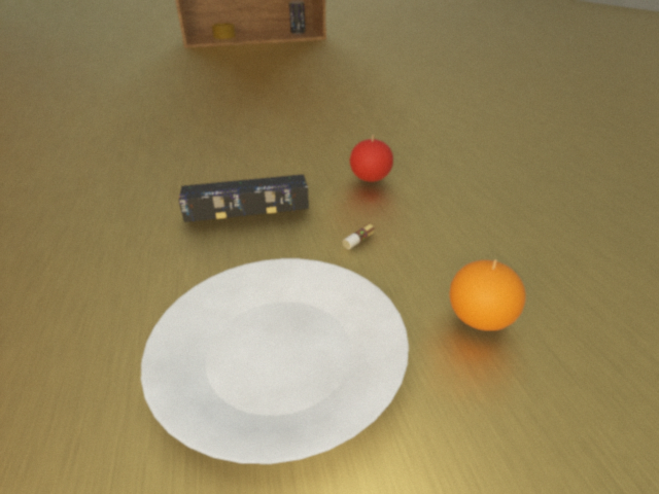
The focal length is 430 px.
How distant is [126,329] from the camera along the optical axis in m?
0.44

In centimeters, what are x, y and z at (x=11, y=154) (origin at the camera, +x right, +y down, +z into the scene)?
(-62.0, -18.0, 83.2)

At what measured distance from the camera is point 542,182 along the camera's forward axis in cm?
70.4

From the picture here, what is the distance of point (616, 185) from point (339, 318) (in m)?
0.55

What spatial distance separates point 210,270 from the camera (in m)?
0.53

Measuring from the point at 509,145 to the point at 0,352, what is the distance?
0.85 metres

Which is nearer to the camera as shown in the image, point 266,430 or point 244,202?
point 266,430

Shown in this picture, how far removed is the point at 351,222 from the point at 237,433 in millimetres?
346

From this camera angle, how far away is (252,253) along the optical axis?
55.2cm

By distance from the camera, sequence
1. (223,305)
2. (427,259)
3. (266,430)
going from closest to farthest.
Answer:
(266,430), (223,305), (427,259)

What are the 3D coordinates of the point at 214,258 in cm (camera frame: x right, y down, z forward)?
(-14.6, 1.5, 54.4)

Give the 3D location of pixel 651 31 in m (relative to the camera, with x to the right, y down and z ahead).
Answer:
(1.413, -0.948, 1.873)

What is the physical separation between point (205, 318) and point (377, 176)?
1.216 feet

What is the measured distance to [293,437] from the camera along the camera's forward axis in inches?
12.89

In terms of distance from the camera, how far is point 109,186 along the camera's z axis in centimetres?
71.4

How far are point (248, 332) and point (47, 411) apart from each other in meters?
0.18

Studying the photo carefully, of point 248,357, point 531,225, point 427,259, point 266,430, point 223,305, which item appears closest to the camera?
point 266,430

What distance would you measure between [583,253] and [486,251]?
0.12m

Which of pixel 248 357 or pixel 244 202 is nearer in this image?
pixel 248 357

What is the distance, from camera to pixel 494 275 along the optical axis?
406 mm

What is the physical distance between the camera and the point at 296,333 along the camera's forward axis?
1.413 feet

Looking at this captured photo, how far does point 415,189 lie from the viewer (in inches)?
27.15
